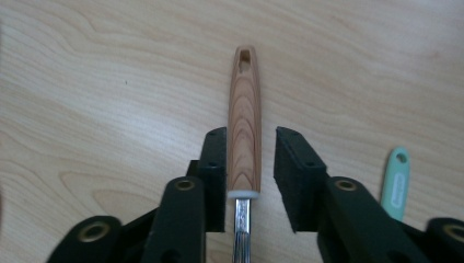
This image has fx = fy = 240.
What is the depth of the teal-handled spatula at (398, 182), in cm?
15.4
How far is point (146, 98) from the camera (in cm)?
18.7
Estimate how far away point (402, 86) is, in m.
0.195
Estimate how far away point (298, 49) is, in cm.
20.5
